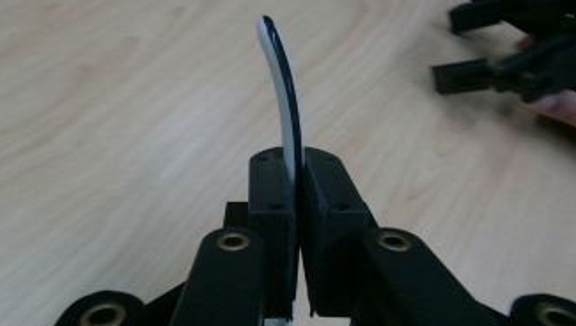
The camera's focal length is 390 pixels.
Operator: Checking: how far is the spot at pixel [312, 190] from my camera right now?
Robot: Around 9.1 centimeters.
Operator: Checking: how far is the spot at pixel [335, 220] from my camera right now?
Robot: Around 8.0 centimeters.
Operator: Checking: how far is the spot at pixel [303, 116] from my camera right now?
Robot: Around 27.5 centimeters.
Operator: Checking: how far is the spot at pixel [20, 39] from my camera right now?
Robot: Around 25.0 centimeters.
